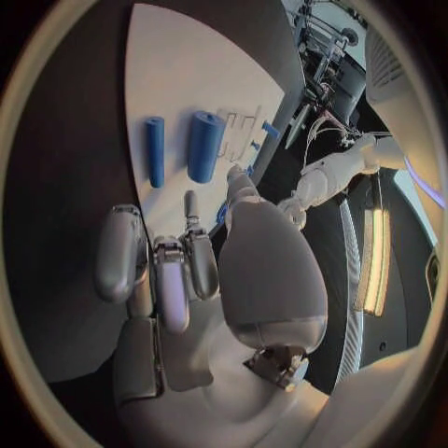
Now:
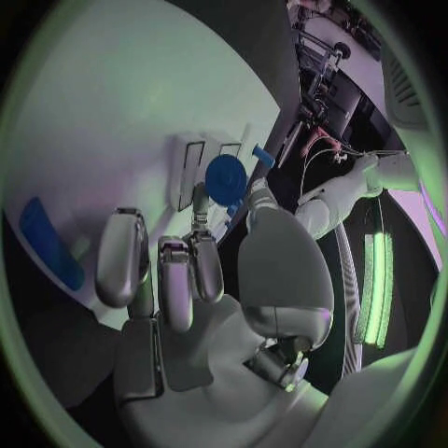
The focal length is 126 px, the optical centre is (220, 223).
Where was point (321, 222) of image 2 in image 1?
[320, 190]
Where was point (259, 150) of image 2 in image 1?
[268, 126]
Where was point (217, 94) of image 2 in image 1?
[242, 86]
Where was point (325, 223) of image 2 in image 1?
[323, 191]
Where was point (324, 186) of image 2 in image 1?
[324, 159]
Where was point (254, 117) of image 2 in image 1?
[263, 99]
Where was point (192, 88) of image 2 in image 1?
[231, 82]
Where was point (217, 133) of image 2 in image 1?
[240, 110]
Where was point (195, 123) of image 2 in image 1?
[230, 102]
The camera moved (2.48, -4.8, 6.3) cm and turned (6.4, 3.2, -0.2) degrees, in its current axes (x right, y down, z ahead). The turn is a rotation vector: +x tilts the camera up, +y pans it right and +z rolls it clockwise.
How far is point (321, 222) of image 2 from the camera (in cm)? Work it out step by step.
In image 1: (320, 190)
Lens distortion: too large to triangulate
Depth ≈ 26.7 cm
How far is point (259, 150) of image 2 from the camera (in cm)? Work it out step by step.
In image 1: (268, 126)
Lens distortion: too large to triangulate
Depth ≈ 20.2 cm
